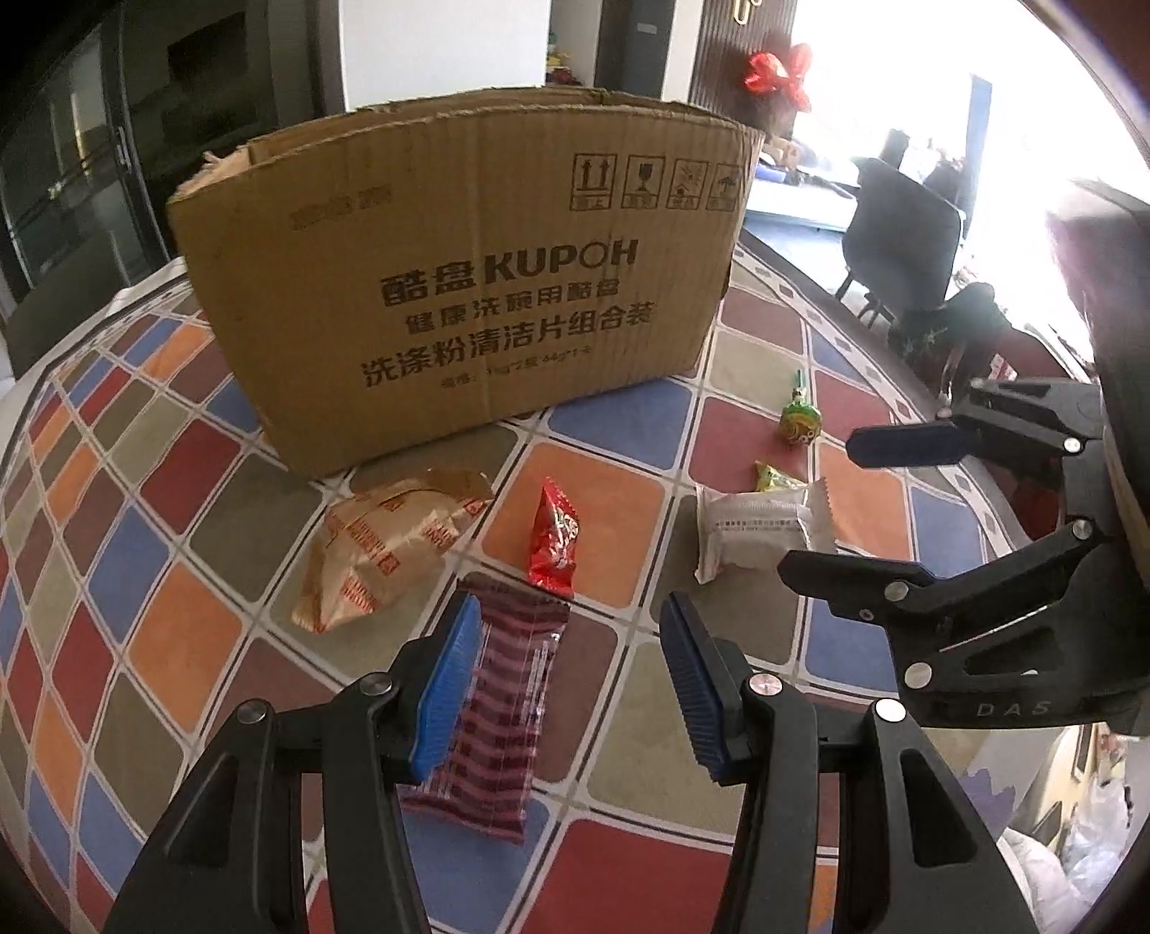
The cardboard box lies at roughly 130 mm from the camera.
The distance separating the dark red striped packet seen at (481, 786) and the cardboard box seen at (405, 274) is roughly 176 mm.
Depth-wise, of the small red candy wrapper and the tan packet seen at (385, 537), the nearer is the tan packet.
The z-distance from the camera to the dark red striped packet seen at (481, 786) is 123 mm.
